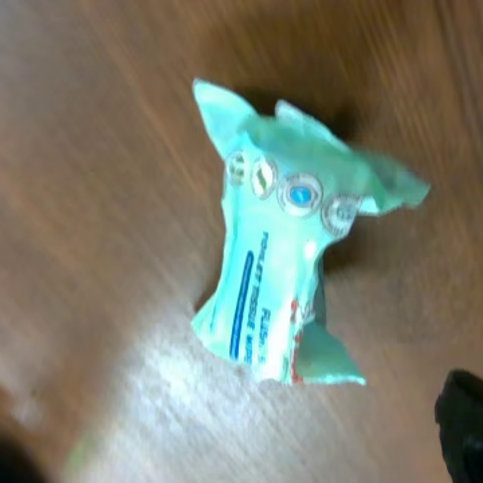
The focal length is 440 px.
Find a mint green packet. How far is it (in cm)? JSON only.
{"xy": [301, 183], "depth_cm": 13.4}
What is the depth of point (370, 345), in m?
0.220
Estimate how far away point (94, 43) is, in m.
0.164
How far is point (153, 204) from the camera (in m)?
0.193
